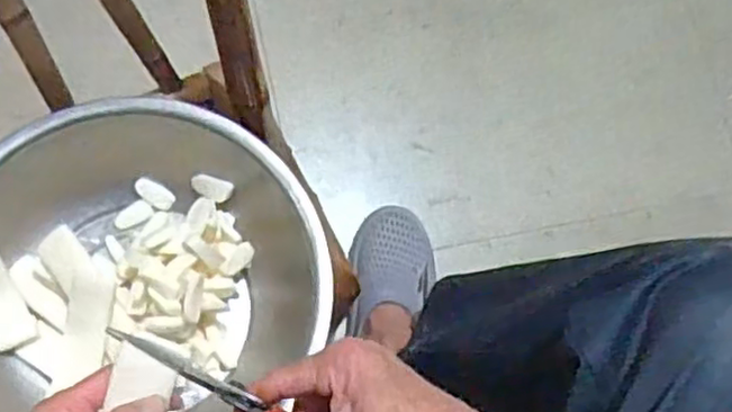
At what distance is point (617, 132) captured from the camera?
3.549 feet

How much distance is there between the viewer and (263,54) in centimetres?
103.2

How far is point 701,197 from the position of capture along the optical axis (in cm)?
106.9

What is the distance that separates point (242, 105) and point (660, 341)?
1.265 ft

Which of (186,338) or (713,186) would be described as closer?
(186,338)

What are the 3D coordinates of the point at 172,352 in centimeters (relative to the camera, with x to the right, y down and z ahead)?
(-11.7, 8.8, 44.8)

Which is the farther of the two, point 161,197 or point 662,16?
point 662,16

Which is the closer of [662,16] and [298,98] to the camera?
[298,98]

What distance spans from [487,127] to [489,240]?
15.3cm

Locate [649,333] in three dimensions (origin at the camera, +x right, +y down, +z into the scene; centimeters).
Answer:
(16.7, 7.7, 48.1)

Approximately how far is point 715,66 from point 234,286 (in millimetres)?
760

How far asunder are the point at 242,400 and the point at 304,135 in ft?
1.992

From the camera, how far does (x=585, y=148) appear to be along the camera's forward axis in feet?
3.541

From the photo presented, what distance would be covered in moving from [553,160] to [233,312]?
55.4cm

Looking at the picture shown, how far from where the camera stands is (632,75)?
3.638 ft

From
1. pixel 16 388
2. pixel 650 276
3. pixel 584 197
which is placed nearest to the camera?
pixel 650 276

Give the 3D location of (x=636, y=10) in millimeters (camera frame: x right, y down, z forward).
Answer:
(368, -266, 1153)

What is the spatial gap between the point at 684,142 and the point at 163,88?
0.699m

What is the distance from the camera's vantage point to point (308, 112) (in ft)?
3.355

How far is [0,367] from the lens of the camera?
0.631m

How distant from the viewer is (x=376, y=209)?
3.313 feet

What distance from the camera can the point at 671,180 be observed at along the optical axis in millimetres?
1071

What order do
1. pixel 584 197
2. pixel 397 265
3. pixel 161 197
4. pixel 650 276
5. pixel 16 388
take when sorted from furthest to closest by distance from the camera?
pixel 584 197 → pixel 397 265 → pixel 161 197 → pixel 16 388 → pixel 650 276
